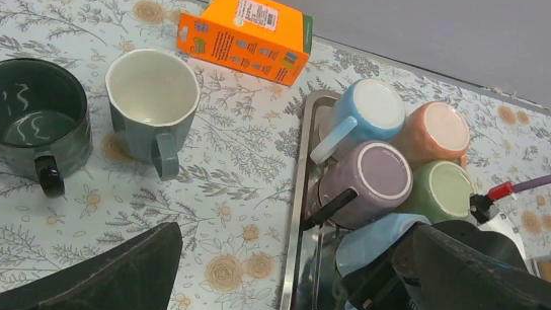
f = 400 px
Query: you're the gripper. is the mug at 153,90 less than 20 cm from your fingertips? Answer yes or no.
Result: No
Query: How much approach distance remains between the fingertips and the orange box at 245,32? Reply in plain English.
Result: Around 36.2 cm forward.
Query: On which side, left or right, of the fingers is the orange box? Reply in plain English.
Result: From what I can see, left.
